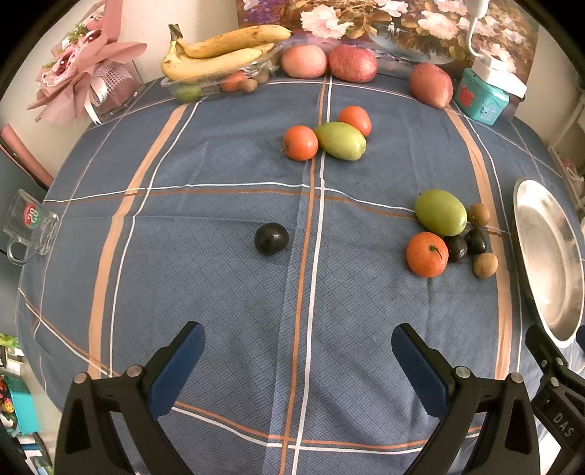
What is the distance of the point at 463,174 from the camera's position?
201mm

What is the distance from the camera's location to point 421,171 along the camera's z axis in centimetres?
20.5

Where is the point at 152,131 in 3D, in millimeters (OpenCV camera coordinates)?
(-227, -197, 263)

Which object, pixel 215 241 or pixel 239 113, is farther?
pixel 239 113

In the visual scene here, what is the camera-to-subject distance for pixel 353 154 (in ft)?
0.639

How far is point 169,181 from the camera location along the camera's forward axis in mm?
218

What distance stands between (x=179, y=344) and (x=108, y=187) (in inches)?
11.80

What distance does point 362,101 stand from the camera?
0.807 ft

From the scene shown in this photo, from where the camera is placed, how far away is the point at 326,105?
9.56 inches

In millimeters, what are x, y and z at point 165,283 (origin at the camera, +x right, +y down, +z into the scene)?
(-118, 25, 179)

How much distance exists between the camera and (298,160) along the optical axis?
20.8cm

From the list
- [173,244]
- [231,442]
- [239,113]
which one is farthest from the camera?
[239,113]

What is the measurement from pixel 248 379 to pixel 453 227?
205 millimetres

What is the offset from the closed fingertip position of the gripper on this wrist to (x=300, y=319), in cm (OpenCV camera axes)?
(0.4, 1.3, 3.4)

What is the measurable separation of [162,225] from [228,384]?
0.162 m

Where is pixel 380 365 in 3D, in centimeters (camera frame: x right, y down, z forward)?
(6.5, 8.4, 14.9)

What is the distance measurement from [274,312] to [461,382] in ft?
0.447

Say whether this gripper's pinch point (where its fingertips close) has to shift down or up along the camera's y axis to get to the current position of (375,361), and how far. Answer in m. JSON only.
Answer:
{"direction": "down", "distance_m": 0.045}

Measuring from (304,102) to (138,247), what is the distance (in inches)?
10.57

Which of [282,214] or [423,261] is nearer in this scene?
[423,261]

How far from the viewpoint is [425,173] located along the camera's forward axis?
0.668 ft

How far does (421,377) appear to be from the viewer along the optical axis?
0.071 m

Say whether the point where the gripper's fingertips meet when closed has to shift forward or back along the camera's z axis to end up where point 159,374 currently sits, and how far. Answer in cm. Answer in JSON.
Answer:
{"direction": "back", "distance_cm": 7.1}

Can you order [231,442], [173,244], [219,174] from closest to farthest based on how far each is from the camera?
1. [231,442]
2. [173,244]
3. [219,174]

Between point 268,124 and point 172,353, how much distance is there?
25.6 cm

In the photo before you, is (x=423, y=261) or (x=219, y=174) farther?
(x=219, y=174)

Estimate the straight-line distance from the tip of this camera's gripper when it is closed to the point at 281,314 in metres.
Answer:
0.039
